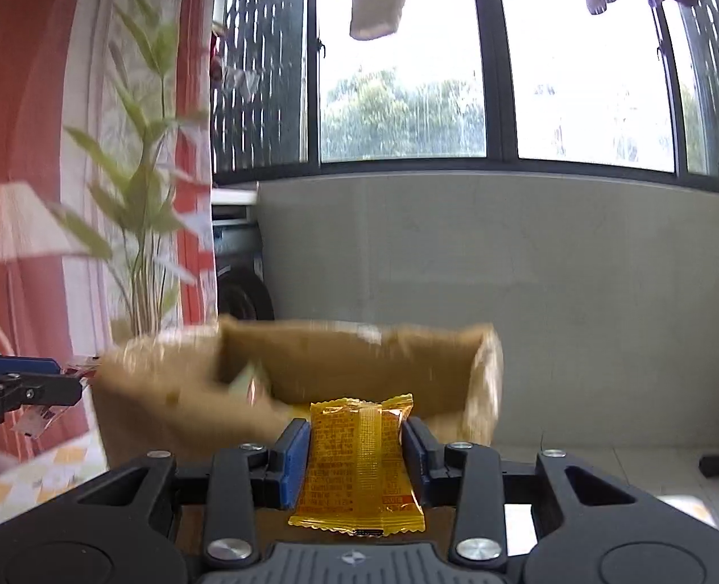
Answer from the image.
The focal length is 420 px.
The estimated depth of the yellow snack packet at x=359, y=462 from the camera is 12.3 centimeters.
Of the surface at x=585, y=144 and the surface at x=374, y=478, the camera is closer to the surface at x=374, y=478.
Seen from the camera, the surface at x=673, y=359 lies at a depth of 122.4 centimeters.
